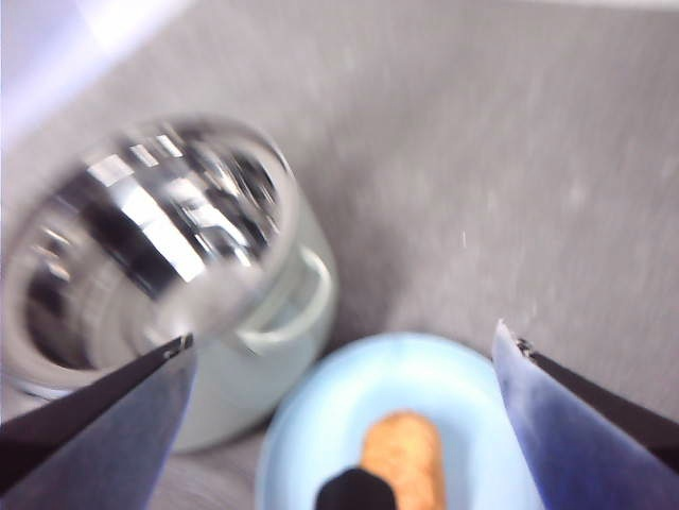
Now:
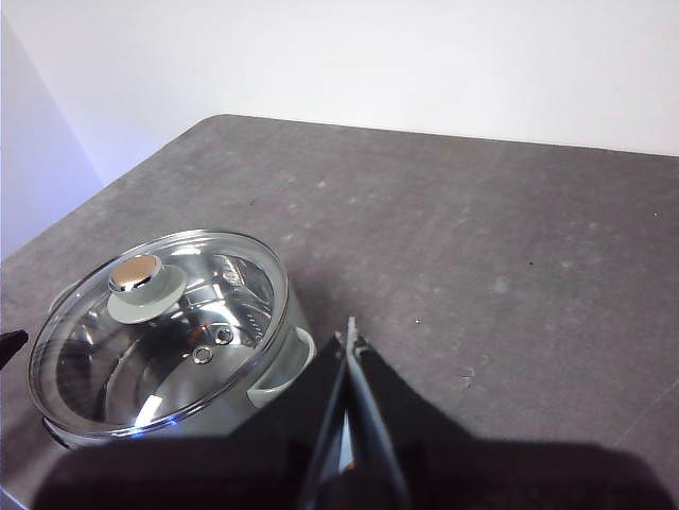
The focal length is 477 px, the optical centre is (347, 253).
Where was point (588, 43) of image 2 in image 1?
out of view
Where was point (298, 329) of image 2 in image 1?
[310, 257]
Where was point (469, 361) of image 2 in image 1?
[530, 294]
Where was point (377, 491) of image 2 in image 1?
on the gripper
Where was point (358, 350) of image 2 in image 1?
on the gripper
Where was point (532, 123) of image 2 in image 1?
out of view
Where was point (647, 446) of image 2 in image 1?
out of view
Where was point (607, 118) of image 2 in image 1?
out of view
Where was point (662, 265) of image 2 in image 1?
out of view
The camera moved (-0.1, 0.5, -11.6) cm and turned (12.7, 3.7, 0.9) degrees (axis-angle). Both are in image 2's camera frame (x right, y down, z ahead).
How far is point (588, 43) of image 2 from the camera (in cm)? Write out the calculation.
Match in image 1: out of view, so can't triangulate
Estimated depth ≈ 66.3 cm
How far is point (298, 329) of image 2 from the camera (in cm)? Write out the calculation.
Match in image 1: (310, 257)
Lens distortion: small
With the camera's turn undone = (310, 257) rotated by (-12.7, -3.7, -0.9) degrees = (278, 366)
Parallax in y = 366 − 329 = 37 px
Pixels from centre = 366 − 253 = 113 px
Depth = (focal length × move down − pixels from centre × move ahead) ÷ parallax = (477 × 0.5 − 113 × (-11.6)) ÷ 37 = (238.5 − (-1310.8)) ÷ 37 = 1549.3 ÷ 37 = 41.9 cm
